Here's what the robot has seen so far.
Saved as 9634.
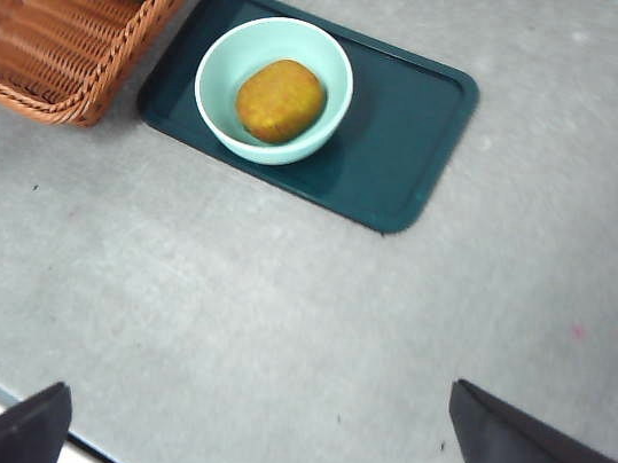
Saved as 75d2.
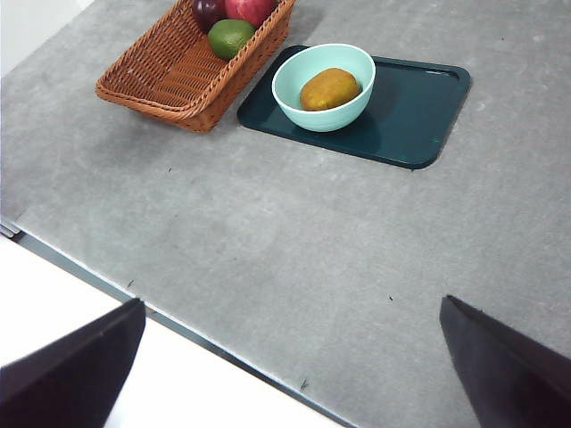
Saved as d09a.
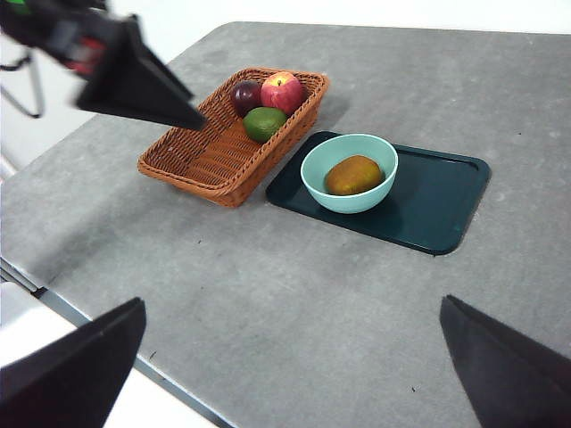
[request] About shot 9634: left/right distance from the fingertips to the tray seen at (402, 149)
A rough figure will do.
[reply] 5 inches to the right
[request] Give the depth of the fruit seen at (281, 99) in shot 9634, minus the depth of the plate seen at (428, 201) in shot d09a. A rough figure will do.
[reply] -4 inches
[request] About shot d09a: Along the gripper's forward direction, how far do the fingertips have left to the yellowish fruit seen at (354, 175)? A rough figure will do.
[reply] ~15 inches
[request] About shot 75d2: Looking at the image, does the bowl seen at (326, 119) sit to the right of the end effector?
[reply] yep
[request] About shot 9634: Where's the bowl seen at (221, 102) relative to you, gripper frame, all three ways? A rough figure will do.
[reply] 1 inch to the left, 2 inches up, 13 inches forward
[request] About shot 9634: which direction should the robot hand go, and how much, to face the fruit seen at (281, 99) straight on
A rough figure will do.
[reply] 1 inch to the right, 2 inches up
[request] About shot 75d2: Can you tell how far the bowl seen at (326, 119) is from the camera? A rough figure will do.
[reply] ~18 inches
